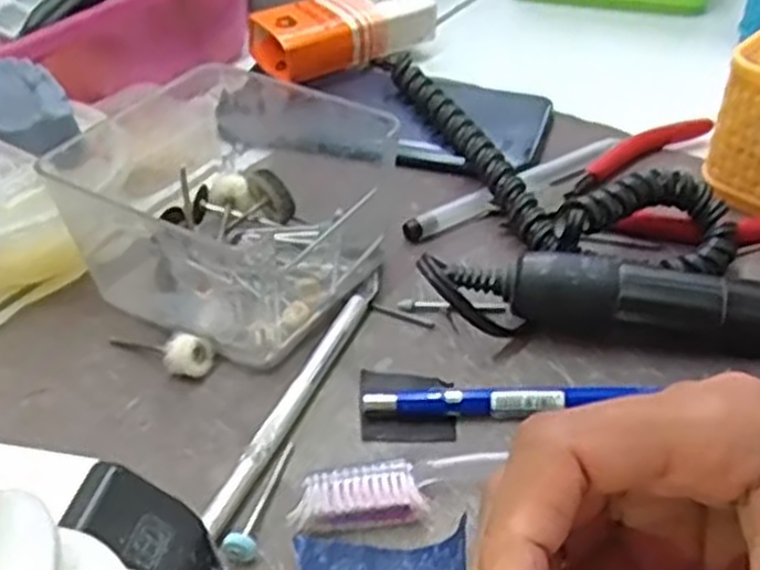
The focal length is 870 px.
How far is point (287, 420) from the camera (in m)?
0.299
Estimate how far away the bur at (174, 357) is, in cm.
31.4
